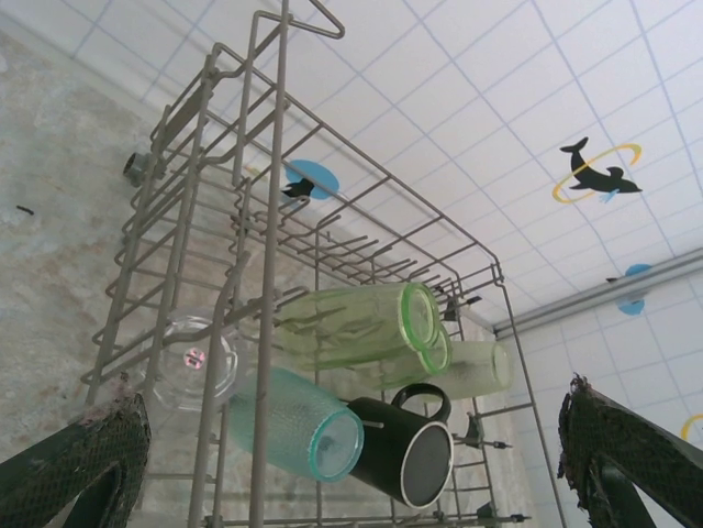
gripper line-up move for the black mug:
Right: 5cm and down: 25cm.
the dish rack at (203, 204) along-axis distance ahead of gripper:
37cm.
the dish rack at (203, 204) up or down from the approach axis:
Down.
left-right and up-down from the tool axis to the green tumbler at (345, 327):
Left: 1cm and down: 16cm.
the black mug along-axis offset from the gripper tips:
19cm.
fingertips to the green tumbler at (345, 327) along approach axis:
26cm.
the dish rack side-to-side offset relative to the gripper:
Left: 16cm.
